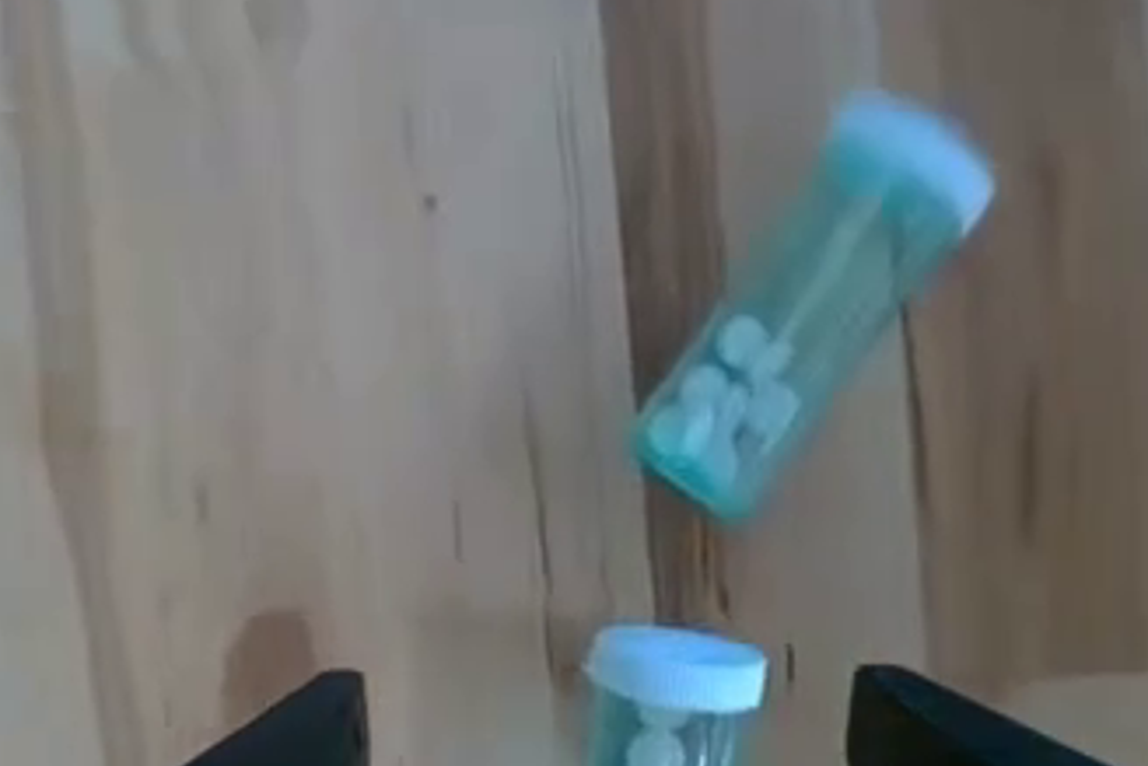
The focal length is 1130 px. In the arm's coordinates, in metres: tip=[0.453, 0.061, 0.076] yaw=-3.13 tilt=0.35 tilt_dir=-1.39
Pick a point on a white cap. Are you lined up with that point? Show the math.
White cap: at (673, 669)
Where the gripper would land: (612, 627)
Offset right in the image ≈ 0.010 m
Offset up in the image ≈ -0.005 m
Image right, in the arm's axes = (cos(yaw), sin(yaw)) = (cos(-3.13), sin(-3.13)) = (-1.000, -0.012)
Image up, in the arm's axes = (-sin(yaw), cos(yaw)) = (0.012, -1.000)
Move = offset right × image right + offset up × image up = 0.010 × (-1.000, -0.012) + (-0.005) × (0.012, -1.000) = (-0.010, 0.005) m
Target = tip + move = (0.453, 0.061) + (-0.010, 0.005) = (0.443, 0.066) m
Distance to move = √((-0.010)² + 0.005²) = 0.011 m
Lined up (within 0.02 m)? 0.011 < 0.02, so yes
